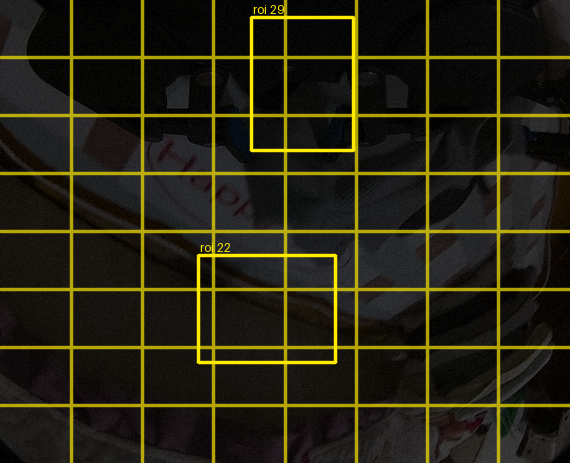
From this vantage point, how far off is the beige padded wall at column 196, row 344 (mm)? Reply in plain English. I'd estimate 254 mm.
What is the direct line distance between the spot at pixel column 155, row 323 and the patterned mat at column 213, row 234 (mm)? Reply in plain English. They're about 113 mm apart.
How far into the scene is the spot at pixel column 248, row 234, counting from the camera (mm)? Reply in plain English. About 270 mm.
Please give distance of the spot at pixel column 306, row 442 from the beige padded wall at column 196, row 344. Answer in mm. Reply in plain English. Approximately 186 mm.
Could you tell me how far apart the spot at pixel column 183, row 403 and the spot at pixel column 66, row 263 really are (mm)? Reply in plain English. 171 mm or so.
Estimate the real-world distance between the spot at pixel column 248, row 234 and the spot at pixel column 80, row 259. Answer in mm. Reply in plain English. Just about 176 mm.
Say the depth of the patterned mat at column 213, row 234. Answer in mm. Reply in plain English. The depth is 260 mm.
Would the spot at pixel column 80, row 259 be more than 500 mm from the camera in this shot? Nope.
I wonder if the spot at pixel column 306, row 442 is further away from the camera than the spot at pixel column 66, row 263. Yep.
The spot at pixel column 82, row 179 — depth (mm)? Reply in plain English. About 183 mm.
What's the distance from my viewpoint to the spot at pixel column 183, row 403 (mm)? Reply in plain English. The camera is 192 mm from the spot at pixel column 183, row 403.
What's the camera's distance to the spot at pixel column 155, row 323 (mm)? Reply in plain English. Somewhere near 230 mm.
